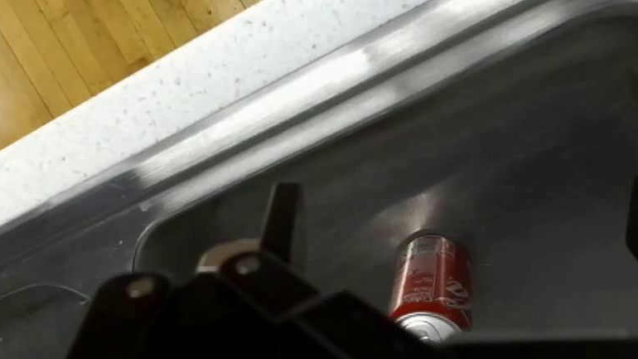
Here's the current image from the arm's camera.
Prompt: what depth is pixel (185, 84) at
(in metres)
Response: 0.330

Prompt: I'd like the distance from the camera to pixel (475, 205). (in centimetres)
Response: 44.7

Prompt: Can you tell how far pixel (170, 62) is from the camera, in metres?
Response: 0.328

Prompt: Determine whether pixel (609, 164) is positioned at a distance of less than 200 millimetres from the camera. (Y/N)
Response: N

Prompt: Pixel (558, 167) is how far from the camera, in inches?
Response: 16.6

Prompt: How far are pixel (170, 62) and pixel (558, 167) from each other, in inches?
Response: 10.7

